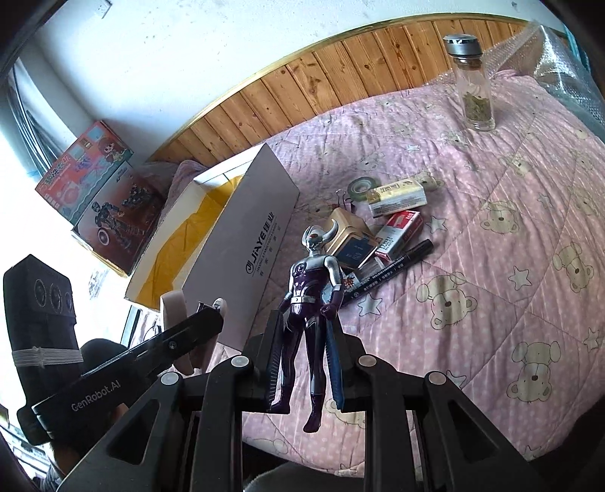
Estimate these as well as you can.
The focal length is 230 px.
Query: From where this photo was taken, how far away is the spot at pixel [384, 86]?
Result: 51.4 cm
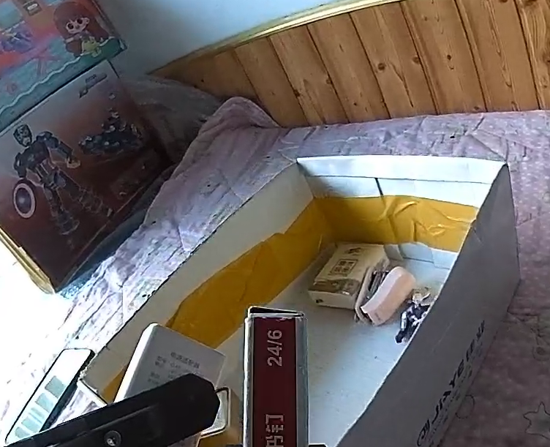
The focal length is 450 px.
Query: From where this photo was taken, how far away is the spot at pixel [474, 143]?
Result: 60.4 cm
